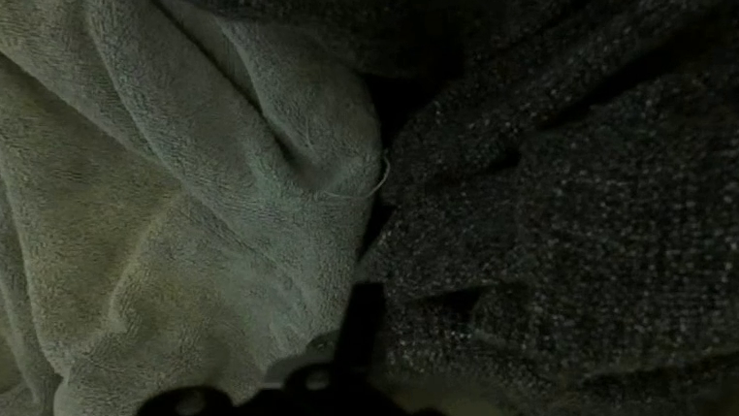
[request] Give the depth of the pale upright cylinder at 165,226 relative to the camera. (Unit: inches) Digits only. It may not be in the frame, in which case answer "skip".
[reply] skip
[request] Please report the distance between the lens and the spot at 339,251. (Unit: inches) Digits only.
[reply] 14.1
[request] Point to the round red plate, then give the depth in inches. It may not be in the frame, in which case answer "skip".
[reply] skip
[request] Estimate the true distance between the spot at 372,123 and the dark cloth at 645,223. (Unit: inches) Digits only. It may not be in the frame, in which case answer "skip".
[reply] 6.6
[request] hey which is further back, the spot at 592,189 or the spot at 114,301
[reply] spot at 114,301
[request] Point to a lighter cloth. It may not be in the frame, in which case answer "skip".
[reply] 113,156
